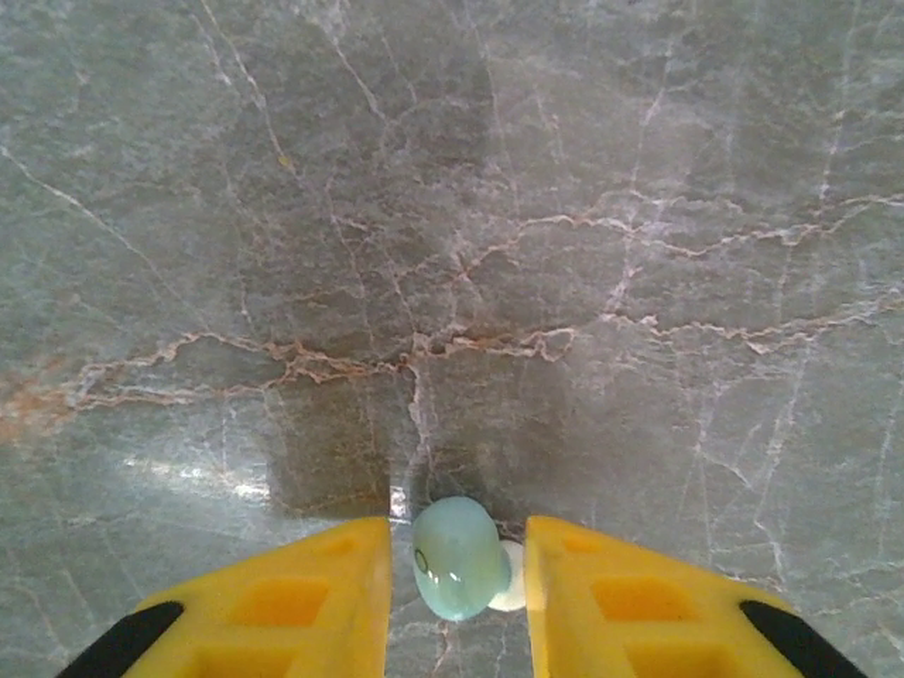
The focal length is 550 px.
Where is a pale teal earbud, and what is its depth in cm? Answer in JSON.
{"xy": [466, 571], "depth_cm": 9.2}
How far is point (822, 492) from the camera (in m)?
0.112
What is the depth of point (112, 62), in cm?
7.1
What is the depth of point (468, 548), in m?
0.092
